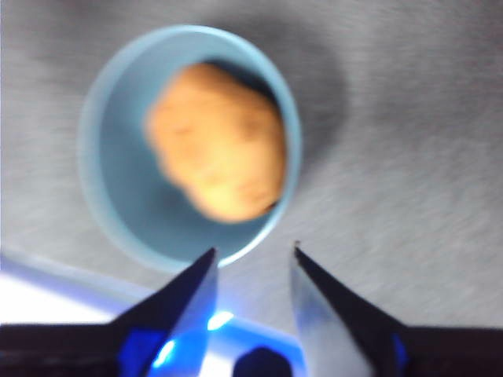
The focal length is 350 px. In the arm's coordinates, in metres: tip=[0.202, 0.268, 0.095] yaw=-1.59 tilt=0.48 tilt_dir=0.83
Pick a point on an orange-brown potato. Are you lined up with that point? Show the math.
Orange-brown potato: at (218, 153)
Where the gripper would land: (257, 255)
Error right in the image ≈ -0.035 m
Error up in the image ≈ 0.040 m
Image right, in the arm's axes = (cos(yaw), sin(yaw)) = (cos(-1.59), sin(-1.59)) = (-0.019, -1.000)
Image up, in the arm's axes = (-sin(yaw), cos(yaw)) = (1.000, -0.019)
Move = error right × image right + error up × image up = -0.035 × (-0.019, -1.000) + 0.040 × (1.000, -0.019) = (0.041, 0.034) m
New position = tip + move = (0.202, 0.268) + (0.041, 0.034) = (0.243, 0.302) m
Distance to move = √(0.041² + 0.034²) = 0.053 m
Lined up (within 0.02 m)? 0.053 ≥ 0.02, so no
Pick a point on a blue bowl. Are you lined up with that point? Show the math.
Blue bowl: at (119, 173)
Where the gripper would land: (257, 255)
Error right in the image ≈ -0.109 m
Error up in the image ≈ 0.028 m
Image right, in the arm's axes = (cos(yaw), sin(yaw)) = (cos(-1.59), sin(-1.59)) = (-0.019, -1.000)
Image up, in the arm's axes = (-sin(yaw), cos(yaw)) = (1.000, -0.019)
Move = error right × image right + error up × image up = -0.109 × (-0.019, -1.000) + 0.028 × (1.000, -0.019) = (0.030, 0.108) m
New position = tip + move = (0.202, 0.268) + (0.030, 0.108) = (0.232, 0.376) m
Distance to move = √(0.030² + 0.108²) = 0.112 m
Lined up (within 0.02 m)? 0.112 ≥ 0.02, so no
